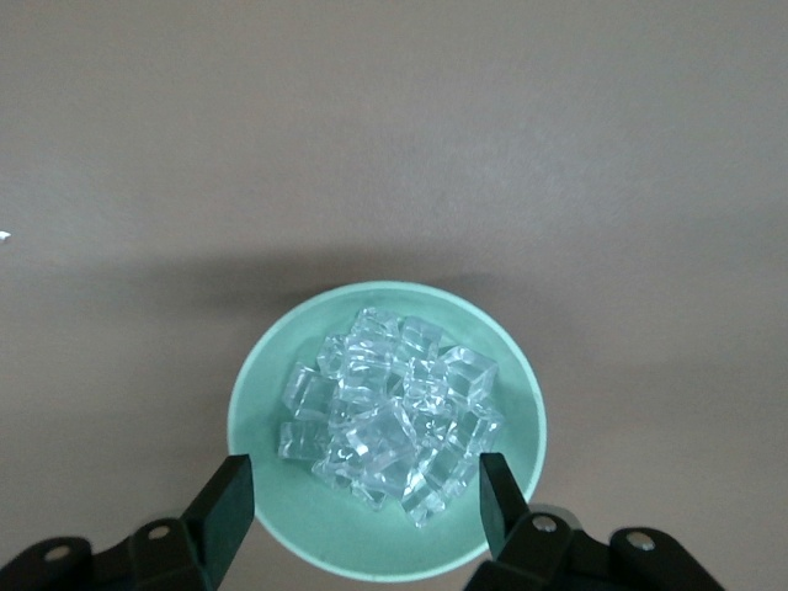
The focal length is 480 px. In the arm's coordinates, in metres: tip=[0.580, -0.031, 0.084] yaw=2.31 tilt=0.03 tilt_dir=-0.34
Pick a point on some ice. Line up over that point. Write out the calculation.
Ice: at (392, 419)
Going straight down, the gripper lands at: (377, 395)
Offset right in the image ≈ 0.008 m
Offset up in the image ≈ -0.012 m
Image right, in the arm's axes = (cos(yaw), sin(yaw)) = (cos(2.31), sin(2.31)) = (-0.674, 0.739)
Image up, in the arm's axes = (-sin(yaw), cos(yaw)) = (-0.739, -0.674)
Move = offset right * image right + offset up * image up = 0.008 * (-0.674, 0.739) + (-0.012) * (-0.739, -0.674) = (0.003, 0.014) m
New position = tip + move = (0.580, -0.031) + (0.003, 0.014) = (0.583, -0.017) m
Distance to move = sqrt(0.003^2 + 0.014^2) = 0.014 m
Lined up already (within 0.02 m)? 0.014 < 0.02, so yes
